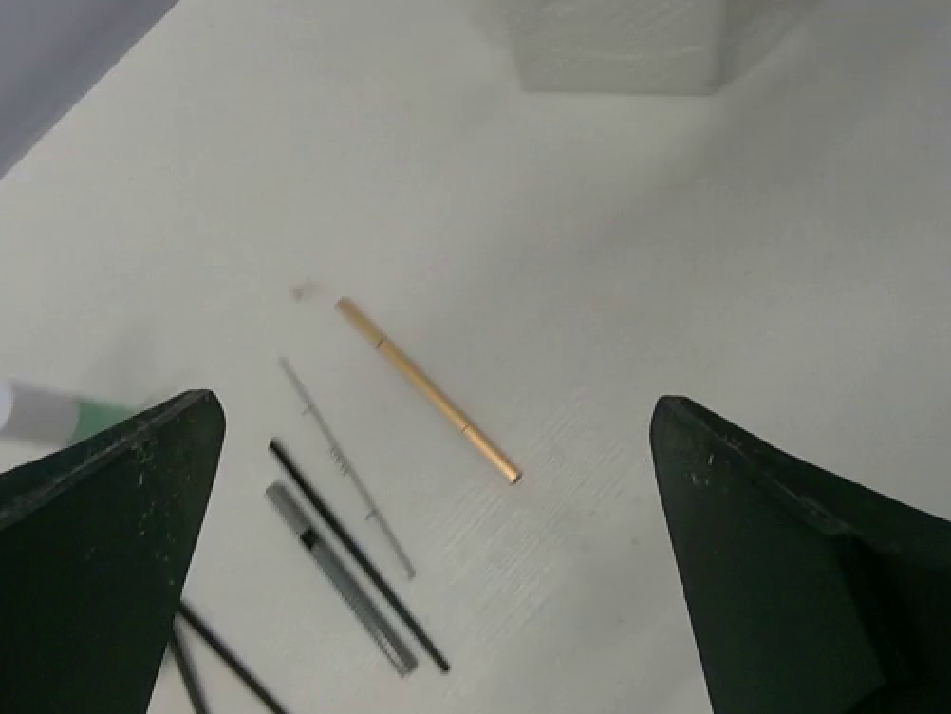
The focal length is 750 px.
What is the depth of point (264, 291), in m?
0.471
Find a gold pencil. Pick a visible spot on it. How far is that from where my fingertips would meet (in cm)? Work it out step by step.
Where the fingertips would meet: at (435, 408), depth ≈ 14.9 cm
Gold pencil: at (346, 306), depth ≈ 45.1 cm
Forward = object depth - fingertip depth = 45.1 - 14.9 = 30.2 cm
Right of the fingertips ≈ -6.5 cm
Down from the fingertips ≈ -2.7 cm
Total distance = √(forward² + right² + down²) = √(30.2² + (-6.5)² + (-2.7)²) = 31.0 cm
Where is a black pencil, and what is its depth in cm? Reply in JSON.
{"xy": [325, 511], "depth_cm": 42.0}
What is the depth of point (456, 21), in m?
0.492
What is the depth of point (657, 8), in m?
0.370
